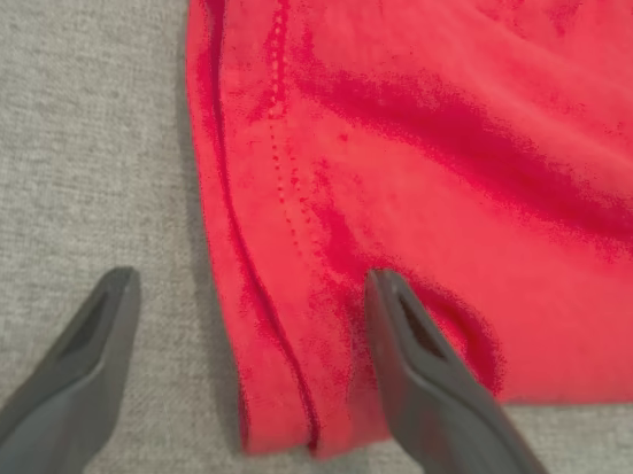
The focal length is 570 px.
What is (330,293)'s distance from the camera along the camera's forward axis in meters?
0.11

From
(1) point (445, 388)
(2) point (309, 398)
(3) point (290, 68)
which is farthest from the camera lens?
(3) point (290, 68)

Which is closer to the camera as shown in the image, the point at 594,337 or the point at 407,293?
the point at 407,293

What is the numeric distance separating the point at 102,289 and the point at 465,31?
0.354ft

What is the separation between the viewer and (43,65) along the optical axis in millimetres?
112

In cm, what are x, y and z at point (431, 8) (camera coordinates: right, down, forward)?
(2.6, -5.3, 13.5)

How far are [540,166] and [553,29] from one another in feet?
0.24

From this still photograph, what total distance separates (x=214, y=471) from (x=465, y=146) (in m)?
0.09

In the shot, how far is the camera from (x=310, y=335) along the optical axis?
107 millimetres

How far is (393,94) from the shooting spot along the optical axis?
0.428 feet

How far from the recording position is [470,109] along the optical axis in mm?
133

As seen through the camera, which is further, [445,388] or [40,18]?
[40,18]

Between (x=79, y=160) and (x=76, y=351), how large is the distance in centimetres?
4.6

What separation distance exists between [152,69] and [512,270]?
0.09m

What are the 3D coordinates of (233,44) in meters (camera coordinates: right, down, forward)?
(-0.018, -0.042, 0.122)

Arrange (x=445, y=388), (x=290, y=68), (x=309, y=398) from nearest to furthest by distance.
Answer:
1. (x=445, y=388)
2. (x=309, y=398)
3. (x=290, y=68)

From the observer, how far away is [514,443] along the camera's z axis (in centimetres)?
7.3

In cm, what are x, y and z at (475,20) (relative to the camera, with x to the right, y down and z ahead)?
(3.9, -5.4, 14.7)

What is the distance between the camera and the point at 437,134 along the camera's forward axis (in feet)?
0.45

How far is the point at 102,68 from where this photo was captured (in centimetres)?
11.8

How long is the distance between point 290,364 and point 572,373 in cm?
6.4

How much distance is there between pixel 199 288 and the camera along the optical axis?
107mm

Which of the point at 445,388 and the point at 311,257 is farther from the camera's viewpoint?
the point at 311,257
